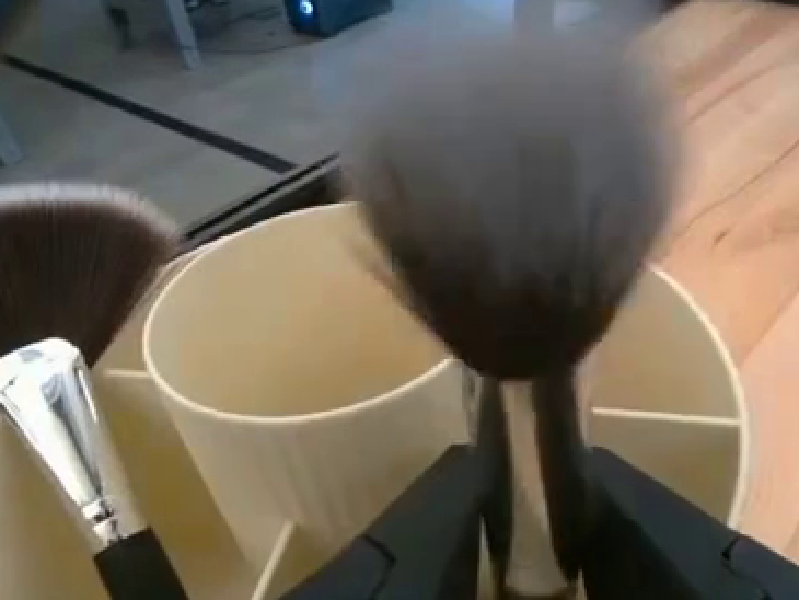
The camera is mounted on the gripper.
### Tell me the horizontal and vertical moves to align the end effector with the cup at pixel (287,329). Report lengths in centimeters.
left: 4.7, then up: 1.1

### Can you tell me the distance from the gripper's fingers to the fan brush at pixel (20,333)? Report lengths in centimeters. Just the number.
11.7

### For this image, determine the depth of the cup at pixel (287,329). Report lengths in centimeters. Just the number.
14.5

